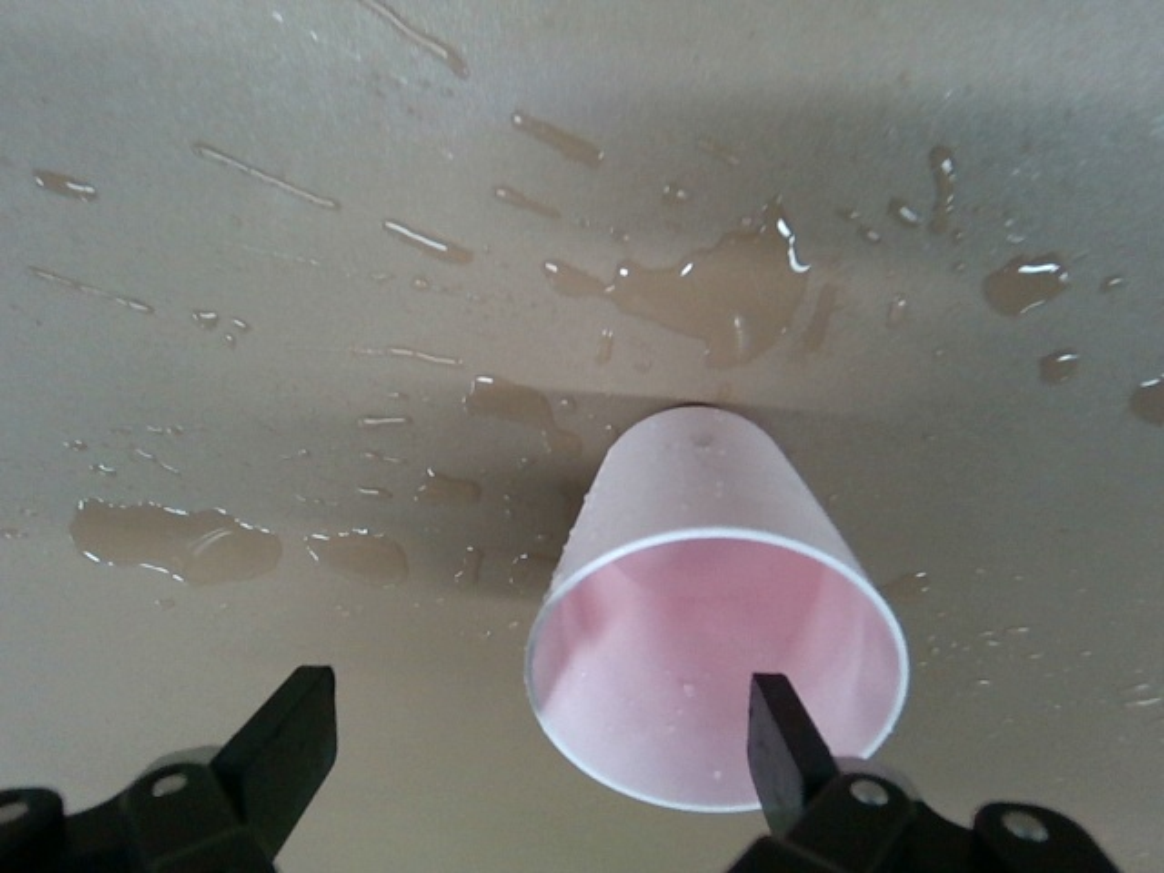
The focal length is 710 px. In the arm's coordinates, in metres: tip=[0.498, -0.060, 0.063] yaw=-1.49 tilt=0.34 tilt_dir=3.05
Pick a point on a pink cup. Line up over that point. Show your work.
Pink cup: pixel (704, 573)
Where the gripper would land: (568, 539)
Offset right in the picture ≈ 0.043 m
Offset up in the picture ≈ -0.002 m
Picture right, in the arm's axes = (cos(yaw), sin(yaw)) = (cos(-1.49), sin(-1.49)) = (0.081, -0.997)
Picture up, in the arm's axes = (-sin(yaw), cos(yaw)) = (0.997, 0.081)
Move = offset right × picture right + offset up × picture up = 0.043 × (0.081, -0.997) + (-0.002) × (0.997, 0.081) = (0.001, -0.043) m
Goal = tip + move = (0.498, -0.060) + (0.001, -0.043) = (0.499, -0.103) m
Length of the move = √(0.001² + (-0.043)²) = 0.043 m
Already lined up (within 0.02 m)? 0.043 ≥ 0.02, so no
